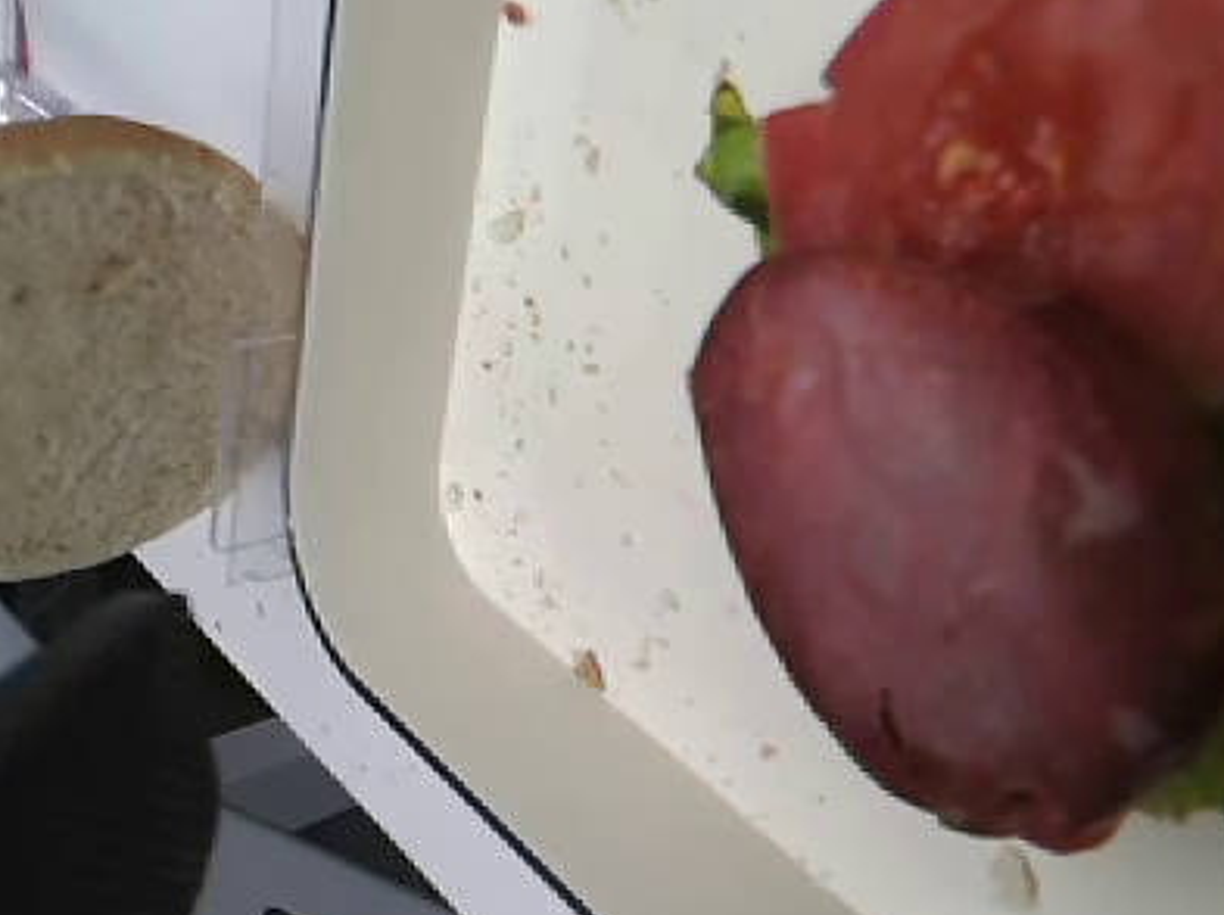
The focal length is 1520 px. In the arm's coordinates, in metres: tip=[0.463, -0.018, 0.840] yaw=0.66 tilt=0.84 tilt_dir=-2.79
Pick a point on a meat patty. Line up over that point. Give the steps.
Meat patty: pixel (970, 546)
Going straight down, the gripper lands at: (919, 636)
Gap right in the picture ≈ 0.005 m
Gap up in the picture ≈ 0.010 m
Picture right, in the arm's axes = (cos(yaw), sin(yaw)) = (cos(0.66), sin(0.66)) = (0.790, 0.613)
Picture up, in the arm's axes = (-sin(yaw), cos(yaw)) = (-0.613, 0.790)
Move = gap right × picture right + gap up × picture up = 0.005 × (0.790, 0.613) + 0.010 × (-0.613, 0.790) = (-0.002, 0.011) m
New position = tip + move = (0.463, -0.018) + (-0.002, 0.011) = (0.461, -0.007) m
Length of the move = √((-0.002)² + 0.011²) = 0.011 m
Lined up already (within 0.02 m)? 0.011 < 0.02, so yes
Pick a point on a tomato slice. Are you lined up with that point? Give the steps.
Tomato slice: pixel (1125, 119)
Going straight down, the gripper lands at: (919, 636)
Gap right in the picture ≈ 0.011 m
Gap up in the picture ≈ 0.046 m
Picture right, in the arm's axes = (cos(yaw), sin(yaw)) = (cos(0.66), sin(0.66)) = (0.790, 0.613)
Picture up, in the arm's axes = (-sin(yaw), cos(yaw)) = (-0.613, 0.790)
Move = gap right × picture right + gap up × picture up = 0.011 × (0.790, 0.613) + 0.046 × (-0.613, 0.790) = (-0.020, 0.043) m
New position = tip + move = (0.463, -0.018) + (-0.020, 0.043) = (0.443, 0.025) m
Length of the move = √((-0.020)² + 0.043²) = 0.047 m
Lined up (within 0.02 m)? 0.047 ≥ 0.02, so no
